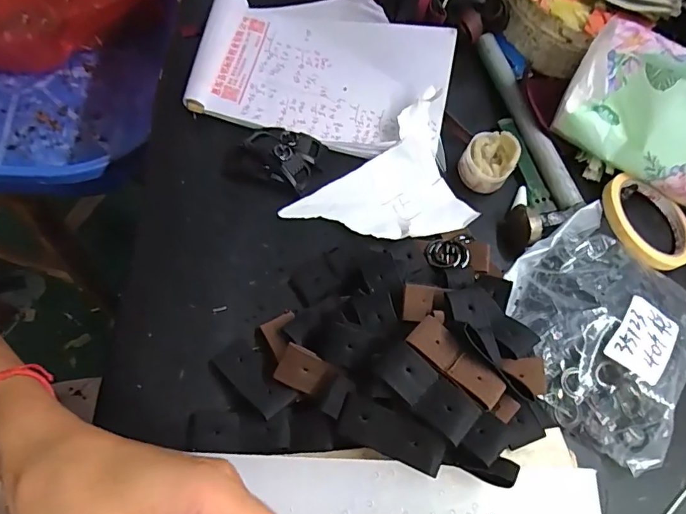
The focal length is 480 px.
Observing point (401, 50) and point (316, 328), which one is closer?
point (316, 328)

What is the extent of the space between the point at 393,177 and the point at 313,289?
0.12m

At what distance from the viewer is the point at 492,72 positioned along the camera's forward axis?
0.47 metres

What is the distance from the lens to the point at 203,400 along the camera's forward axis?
0.31 m

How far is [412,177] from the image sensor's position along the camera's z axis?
0.41 metres

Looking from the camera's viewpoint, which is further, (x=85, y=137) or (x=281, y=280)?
(x=85, y=137)

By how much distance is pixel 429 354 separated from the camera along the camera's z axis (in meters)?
0.28

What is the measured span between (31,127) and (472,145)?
63.4cm

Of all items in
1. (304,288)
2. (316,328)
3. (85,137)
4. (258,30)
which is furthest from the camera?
(85,137)

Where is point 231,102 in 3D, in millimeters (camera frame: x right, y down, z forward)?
(-93, -131, 421)

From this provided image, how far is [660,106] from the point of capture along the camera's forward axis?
1.215 ft

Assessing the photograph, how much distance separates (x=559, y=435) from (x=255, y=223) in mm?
270

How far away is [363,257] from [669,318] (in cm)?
23.1

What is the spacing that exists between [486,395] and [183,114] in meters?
0.33

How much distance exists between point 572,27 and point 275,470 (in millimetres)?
456

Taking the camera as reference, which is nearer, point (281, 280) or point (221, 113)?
point (281, 280)

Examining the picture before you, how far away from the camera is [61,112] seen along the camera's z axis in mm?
733

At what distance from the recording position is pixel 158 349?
32.8 cm

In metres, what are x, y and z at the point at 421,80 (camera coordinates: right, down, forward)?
(0.071, -0.155, 0.425)

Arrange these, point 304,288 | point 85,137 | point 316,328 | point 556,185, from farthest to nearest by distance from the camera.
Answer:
1. point 85,137
2. point 556,185
3. point 304,288
4. point 316,328

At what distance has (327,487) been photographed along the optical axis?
0.26m

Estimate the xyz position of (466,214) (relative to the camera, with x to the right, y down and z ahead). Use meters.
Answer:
(0.104, -0.035, 0.392)

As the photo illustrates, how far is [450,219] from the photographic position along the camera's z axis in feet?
1.29
